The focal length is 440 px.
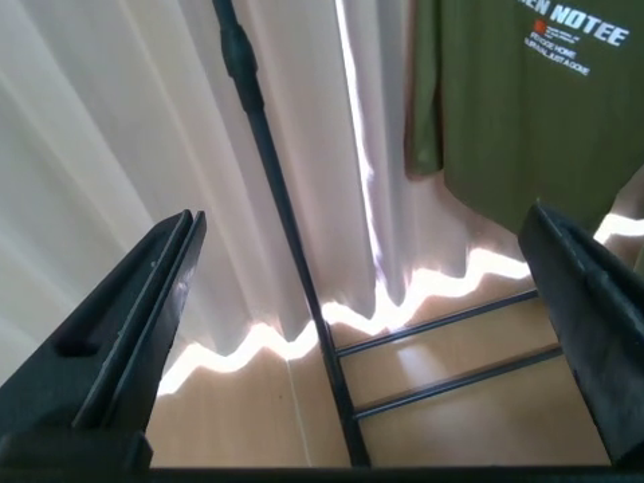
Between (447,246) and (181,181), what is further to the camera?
(447,246)

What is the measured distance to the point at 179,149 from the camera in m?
0.712

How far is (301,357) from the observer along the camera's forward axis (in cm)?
109.0

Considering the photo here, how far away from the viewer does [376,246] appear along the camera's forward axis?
955mm

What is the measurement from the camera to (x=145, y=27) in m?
0.565

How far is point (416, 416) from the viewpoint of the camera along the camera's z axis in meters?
0.949

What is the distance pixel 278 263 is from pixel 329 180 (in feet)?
0.742

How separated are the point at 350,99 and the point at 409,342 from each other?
63.1 cm

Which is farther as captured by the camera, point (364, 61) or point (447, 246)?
point (447, 246)

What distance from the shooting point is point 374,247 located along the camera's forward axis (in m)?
0.960

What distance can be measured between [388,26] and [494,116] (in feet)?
0.658

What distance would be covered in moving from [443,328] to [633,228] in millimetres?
598

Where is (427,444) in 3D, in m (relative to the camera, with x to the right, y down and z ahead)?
(0.220, 0.425, 0.906)

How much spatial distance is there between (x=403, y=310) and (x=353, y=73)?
65.7 cm

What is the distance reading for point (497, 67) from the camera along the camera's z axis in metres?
0.578

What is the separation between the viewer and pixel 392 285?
1.055m

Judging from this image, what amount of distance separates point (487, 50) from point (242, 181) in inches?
16.87

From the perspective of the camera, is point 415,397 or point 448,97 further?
point 415,397

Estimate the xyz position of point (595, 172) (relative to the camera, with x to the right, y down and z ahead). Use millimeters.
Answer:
(346, -88, 545)

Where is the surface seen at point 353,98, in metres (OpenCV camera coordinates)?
(0.048, -0.222, 0.677)

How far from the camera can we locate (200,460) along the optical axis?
97.7cm
